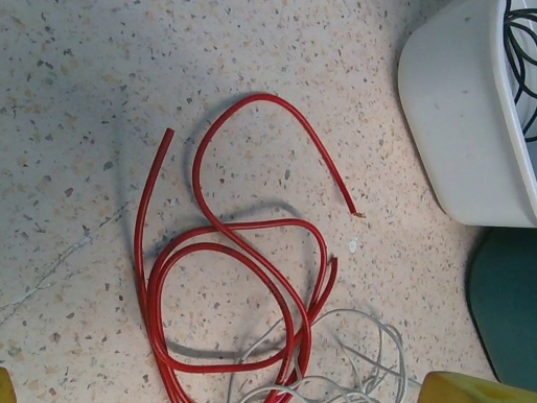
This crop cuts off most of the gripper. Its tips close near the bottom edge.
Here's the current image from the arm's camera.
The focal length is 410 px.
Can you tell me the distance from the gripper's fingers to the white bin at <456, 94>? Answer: 223 mm
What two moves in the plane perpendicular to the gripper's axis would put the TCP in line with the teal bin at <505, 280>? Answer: Right 200 mm / down 77 mm
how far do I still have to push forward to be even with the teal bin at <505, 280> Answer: 172 mm
